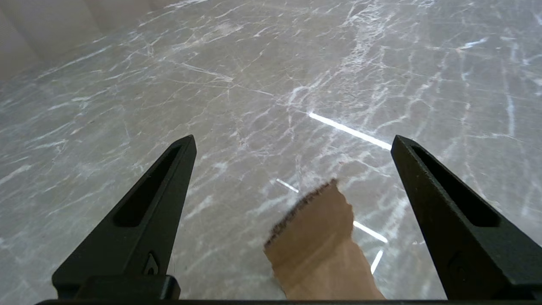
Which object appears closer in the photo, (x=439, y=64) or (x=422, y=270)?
(x=422, y=270)

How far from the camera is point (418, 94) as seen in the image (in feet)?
0.93

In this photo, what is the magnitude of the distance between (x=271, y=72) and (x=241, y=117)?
0.295ft

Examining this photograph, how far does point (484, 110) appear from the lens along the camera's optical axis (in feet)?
0.84

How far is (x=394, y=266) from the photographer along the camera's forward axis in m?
0.17

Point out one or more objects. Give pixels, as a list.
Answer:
- cardboard scrap (322, 246)

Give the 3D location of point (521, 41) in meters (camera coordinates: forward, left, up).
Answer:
(0.335, -0.304, 0.135)

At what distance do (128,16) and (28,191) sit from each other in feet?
0.94

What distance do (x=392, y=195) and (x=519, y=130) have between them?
0.14m

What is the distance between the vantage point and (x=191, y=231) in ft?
0.65

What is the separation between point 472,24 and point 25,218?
550 millimetres

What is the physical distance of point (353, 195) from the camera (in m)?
0.21

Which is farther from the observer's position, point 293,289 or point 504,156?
point 504,156

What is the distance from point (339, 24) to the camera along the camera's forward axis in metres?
0.42

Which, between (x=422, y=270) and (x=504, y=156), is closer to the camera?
(x=422, y=270)

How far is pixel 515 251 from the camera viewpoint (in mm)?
64

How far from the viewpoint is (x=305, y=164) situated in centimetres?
23.3

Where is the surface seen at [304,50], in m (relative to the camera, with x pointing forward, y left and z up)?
(0.372, -0.045, 0.136)
